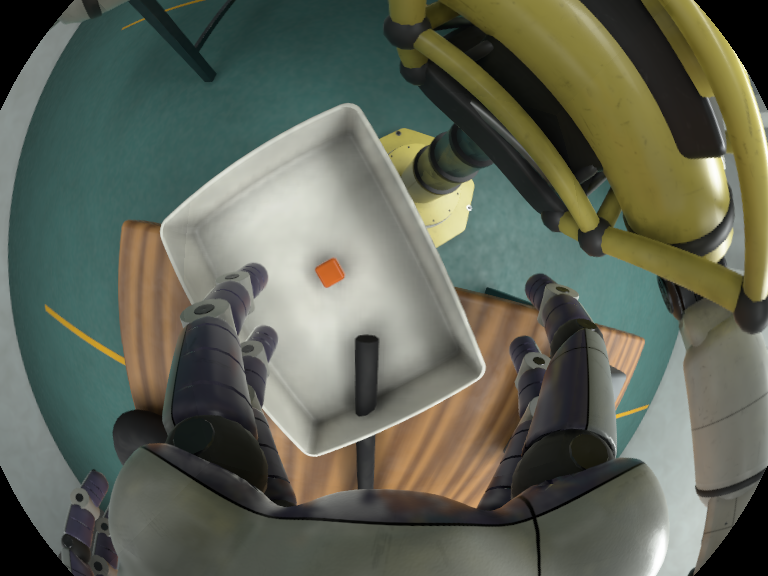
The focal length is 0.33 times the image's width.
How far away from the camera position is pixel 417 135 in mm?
1019

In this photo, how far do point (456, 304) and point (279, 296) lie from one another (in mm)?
198

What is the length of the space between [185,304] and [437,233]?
1019 millimetres

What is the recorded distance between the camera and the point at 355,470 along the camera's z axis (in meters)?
0.36

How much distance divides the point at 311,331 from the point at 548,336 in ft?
0.82

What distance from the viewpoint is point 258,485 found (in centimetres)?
4.5

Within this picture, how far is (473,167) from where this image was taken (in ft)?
1.66

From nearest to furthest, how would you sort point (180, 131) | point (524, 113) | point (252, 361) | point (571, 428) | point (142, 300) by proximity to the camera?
point (571, 428)
point (252, 361)
point (524, 113)
point (142, 300)
point (180, 131)

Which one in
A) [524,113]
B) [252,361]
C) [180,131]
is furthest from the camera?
[180,131]

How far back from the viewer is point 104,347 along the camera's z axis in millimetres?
992

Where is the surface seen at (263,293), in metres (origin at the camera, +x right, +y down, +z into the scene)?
(-0.143, 0.007, 0.279)

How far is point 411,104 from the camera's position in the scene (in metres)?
1.03

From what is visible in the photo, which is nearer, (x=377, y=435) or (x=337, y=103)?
(x=377, y=435)

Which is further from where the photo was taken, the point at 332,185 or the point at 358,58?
the point at 358,58

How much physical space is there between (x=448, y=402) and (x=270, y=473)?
1.031 feet

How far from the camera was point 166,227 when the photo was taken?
0.19 meters

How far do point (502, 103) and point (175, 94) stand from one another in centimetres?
174.6

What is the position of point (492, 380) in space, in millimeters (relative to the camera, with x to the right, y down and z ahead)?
(168, 143, 352)

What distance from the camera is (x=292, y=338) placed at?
0.962 ft

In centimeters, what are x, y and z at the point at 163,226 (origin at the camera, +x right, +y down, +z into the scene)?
(-22.6, -6.3, 18.7)

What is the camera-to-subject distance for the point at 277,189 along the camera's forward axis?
260 mm

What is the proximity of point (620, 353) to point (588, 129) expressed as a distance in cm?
53.2

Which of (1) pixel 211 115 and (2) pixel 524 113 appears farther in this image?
(1) pixel 211 115
